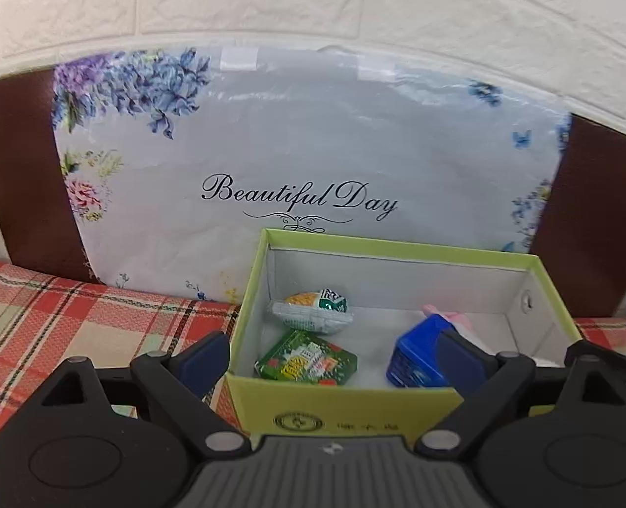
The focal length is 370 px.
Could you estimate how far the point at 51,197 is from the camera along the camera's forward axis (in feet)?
1.069

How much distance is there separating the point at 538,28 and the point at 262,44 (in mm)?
243

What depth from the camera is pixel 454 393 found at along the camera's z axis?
8.27 inches

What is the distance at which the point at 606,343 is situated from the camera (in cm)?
34.0

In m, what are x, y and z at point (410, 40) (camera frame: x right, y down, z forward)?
(0.078, -0.175, 0.257)

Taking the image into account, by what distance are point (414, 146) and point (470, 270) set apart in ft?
0.467

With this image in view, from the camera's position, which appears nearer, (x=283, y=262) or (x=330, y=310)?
(x=330, y=310)

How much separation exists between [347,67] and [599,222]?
0.316 m

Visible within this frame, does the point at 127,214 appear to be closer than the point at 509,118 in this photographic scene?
No

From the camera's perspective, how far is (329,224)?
33.4 cm

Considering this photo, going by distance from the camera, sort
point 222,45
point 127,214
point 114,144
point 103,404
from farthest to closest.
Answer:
point 127,214 → point 114,144 → point 222,45 → point 103,404

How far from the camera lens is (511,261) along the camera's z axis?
336 millimetres

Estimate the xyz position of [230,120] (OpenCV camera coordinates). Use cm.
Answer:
(-6.7, -10.8, 27.9)

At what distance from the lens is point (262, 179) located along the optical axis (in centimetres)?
31.0

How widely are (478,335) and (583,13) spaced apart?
0.353 metres

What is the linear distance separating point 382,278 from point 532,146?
0.193m

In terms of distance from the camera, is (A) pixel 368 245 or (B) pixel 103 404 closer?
(B) pixel 103 404

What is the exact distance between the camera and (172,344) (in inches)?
13.00

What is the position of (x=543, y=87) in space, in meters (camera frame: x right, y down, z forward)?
(0.211, -0.154, 0.264)

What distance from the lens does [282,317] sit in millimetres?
323

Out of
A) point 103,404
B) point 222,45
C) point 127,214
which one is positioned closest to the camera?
point 103,404

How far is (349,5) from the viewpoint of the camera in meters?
0.243

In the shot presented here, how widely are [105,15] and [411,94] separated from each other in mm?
284
